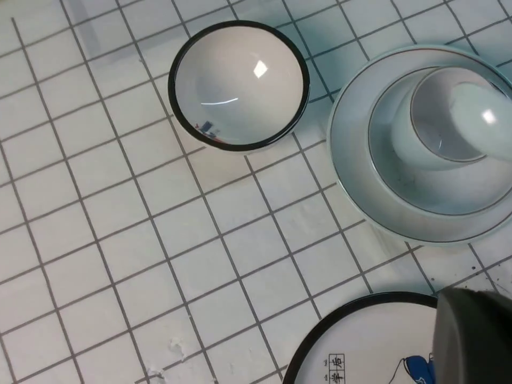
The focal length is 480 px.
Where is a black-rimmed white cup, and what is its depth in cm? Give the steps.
Location: (239, 75)
Opposite edges: (168, 86), (309, 86)
Apparent size = 309 − 168 = 141 px
Actual size ≈ 11.2 cm
Depth = focal length × actual size ÷ apparent size = 480 × 11.2 ÷ 141 = 38.1 cm
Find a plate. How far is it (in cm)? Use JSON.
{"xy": [420, 228], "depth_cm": 39.8}
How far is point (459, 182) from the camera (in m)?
0.404
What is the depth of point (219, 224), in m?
0.411
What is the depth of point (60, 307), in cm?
39.4
